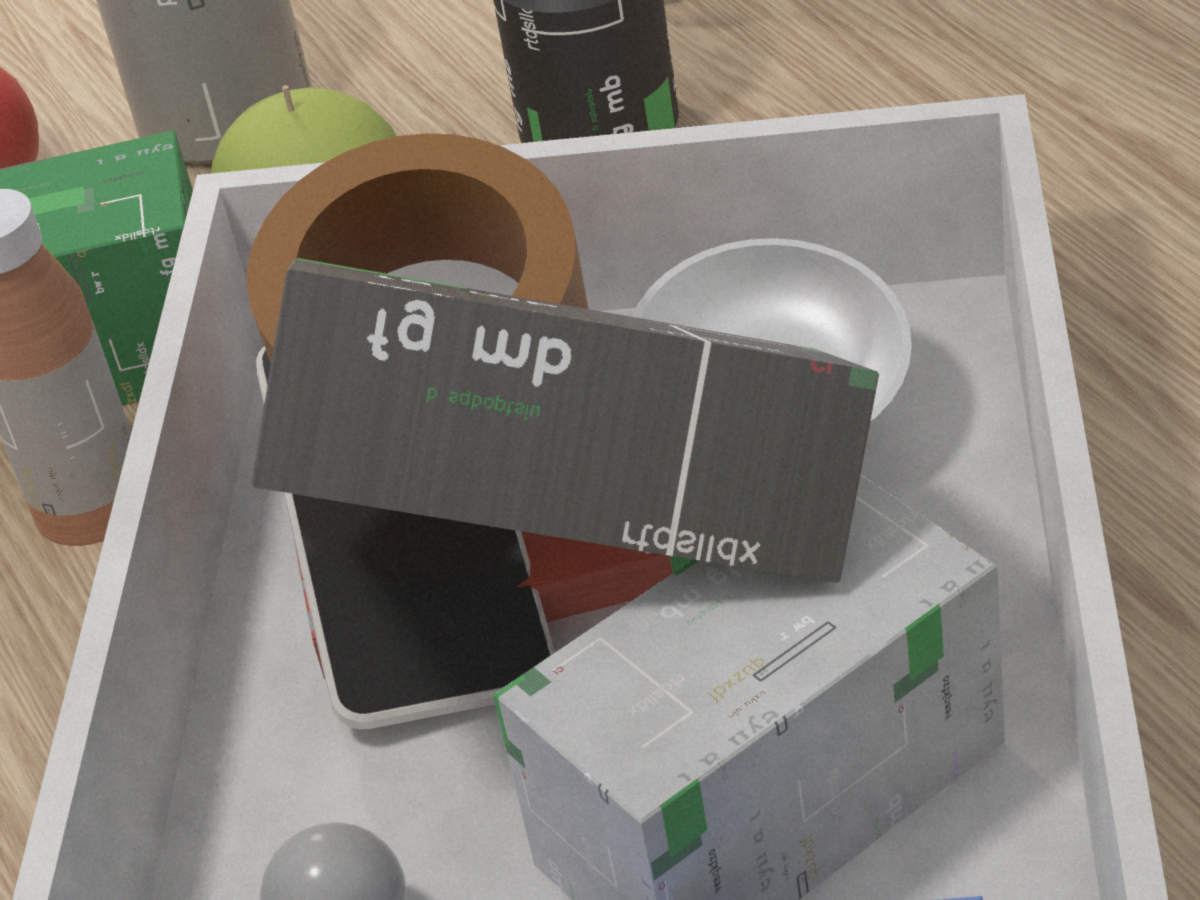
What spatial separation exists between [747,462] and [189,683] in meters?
0.225

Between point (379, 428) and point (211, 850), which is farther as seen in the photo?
point (211, 850)

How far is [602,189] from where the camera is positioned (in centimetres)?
89.6

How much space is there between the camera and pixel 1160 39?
102.1 centimetres

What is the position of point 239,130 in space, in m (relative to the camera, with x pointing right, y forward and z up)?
(-0.137, 0.942, 0.121)

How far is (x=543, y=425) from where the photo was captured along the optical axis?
2.235ft

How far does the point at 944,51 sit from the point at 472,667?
1.281ft

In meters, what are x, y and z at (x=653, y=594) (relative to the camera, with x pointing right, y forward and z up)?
(0.015, 0.708, -0.041)

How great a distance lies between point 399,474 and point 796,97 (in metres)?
0.403

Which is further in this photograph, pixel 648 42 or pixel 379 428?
pixel 648 42

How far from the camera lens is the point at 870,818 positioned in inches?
28.33

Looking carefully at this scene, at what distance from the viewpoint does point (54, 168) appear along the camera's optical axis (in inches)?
36.52

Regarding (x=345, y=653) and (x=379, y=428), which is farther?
(x=345, y=653)

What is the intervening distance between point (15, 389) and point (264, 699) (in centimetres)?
13.6

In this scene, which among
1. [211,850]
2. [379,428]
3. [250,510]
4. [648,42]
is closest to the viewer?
[379,428]

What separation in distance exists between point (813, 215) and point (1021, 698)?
21.9 cm

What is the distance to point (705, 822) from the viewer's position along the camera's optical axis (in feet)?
2.185

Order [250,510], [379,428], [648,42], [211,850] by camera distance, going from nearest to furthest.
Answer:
[379,428]
[211,850]
[250,510]
[648,42]

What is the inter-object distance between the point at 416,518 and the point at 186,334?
0.342ft

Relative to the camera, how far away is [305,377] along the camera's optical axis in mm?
673

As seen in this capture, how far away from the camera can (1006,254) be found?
896mm

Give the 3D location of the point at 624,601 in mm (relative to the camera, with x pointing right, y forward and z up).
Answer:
(8, 816, -50)

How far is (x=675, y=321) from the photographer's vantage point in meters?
0.859
